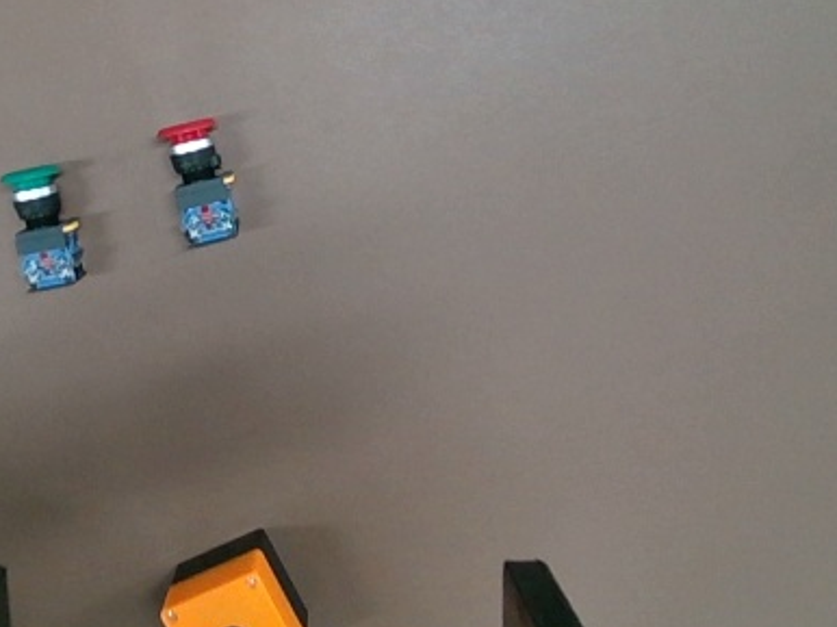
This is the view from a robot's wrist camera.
**Shift needed to aim at the orange box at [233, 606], excluding any forward motion? (Unit: cm) Format: JSON Use signs: + is right and up.**
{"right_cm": -3.8, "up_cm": -20.1}

**What distance separates the orange box from the camera? (Unit: cm) Format: JSON**
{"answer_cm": 54.6}

